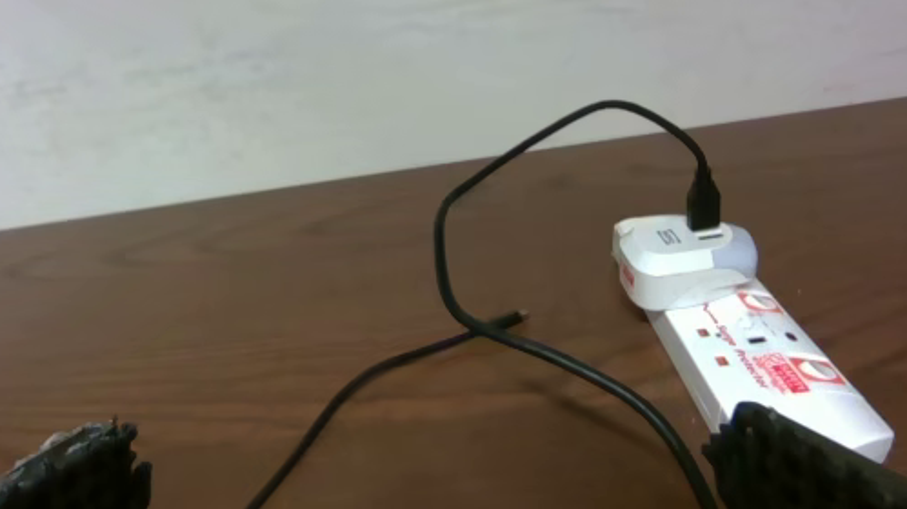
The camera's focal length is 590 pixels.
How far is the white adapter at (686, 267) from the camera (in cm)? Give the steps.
Real size ≈ 5.1 cm
Edge pixels: (681, 216), (691, 305)
Apparent size = sqrt((691 - 681)^2 + (305 - 216)^2) = 90 px
Depth = focal length * real size / apparent size = 590 * 5.1 / 90 = 33.4 cm
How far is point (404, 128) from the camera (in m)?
0.596
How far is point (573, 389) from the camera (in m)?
0.323
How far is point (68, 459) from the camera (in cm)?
8.0
